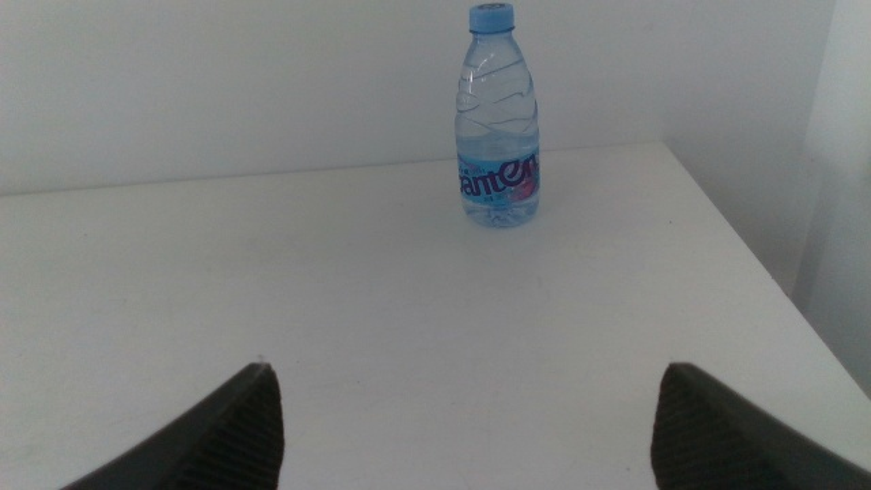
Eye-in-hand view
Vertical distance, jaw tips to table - 15.9 cm.
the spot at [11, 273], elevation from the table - 0.0 cm.
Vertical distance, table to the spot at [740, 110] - 2.7 cm.
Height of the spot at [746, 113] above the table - 2.3 cm.
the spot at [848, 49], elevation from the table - 9.0 cm.
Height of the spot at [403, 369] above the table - 0.0 cm.
